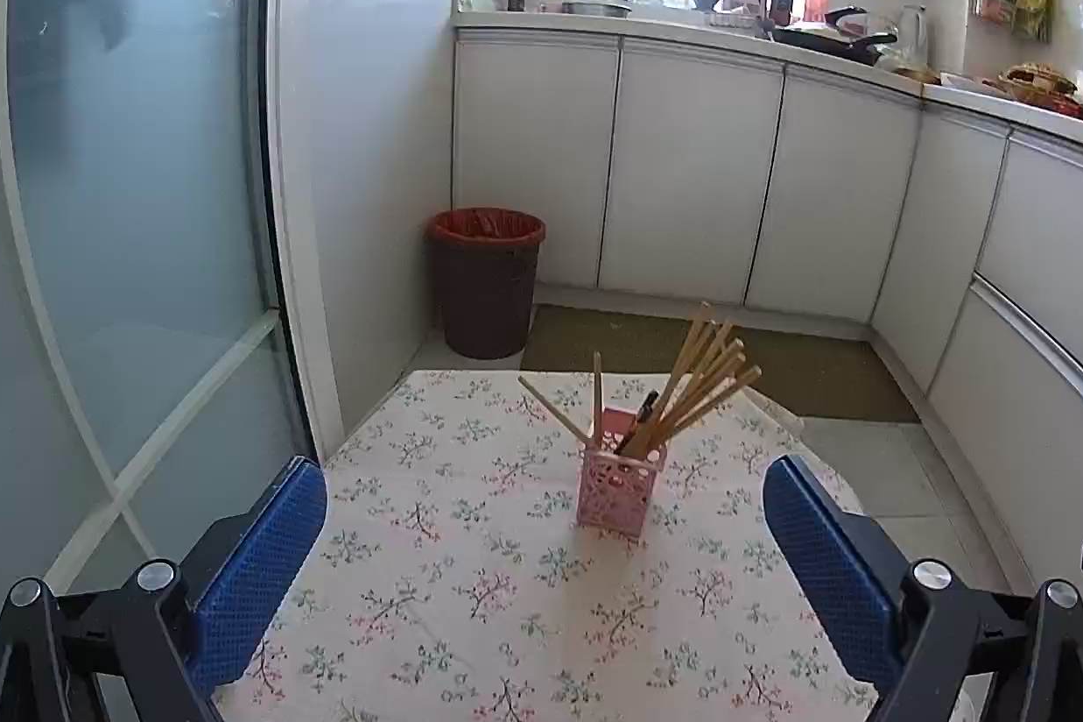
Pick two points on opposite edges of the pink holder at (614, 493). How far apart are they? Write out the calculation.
True size ≈ 6.9 cm
Edges: (583, 461), (654, 485)
Size in pixels = √((654 - 583)² + (485 - 461)²) = 75 px
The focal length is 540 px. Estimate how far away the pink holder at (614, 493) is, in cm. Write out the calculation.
Distance = focal length · true size / size in pixels = 540 · 6.9 / 75 = 49.7 cm
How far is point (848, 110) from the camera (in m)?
1.125
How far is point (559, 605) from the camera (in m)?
0.424
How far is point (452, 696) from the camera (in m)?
0.335
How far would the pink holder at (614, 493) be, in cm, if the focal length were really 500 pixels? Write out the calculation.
Distance = focal length · true size / size in pixels = 500 · 6.9 / 75 = 46.0 cm
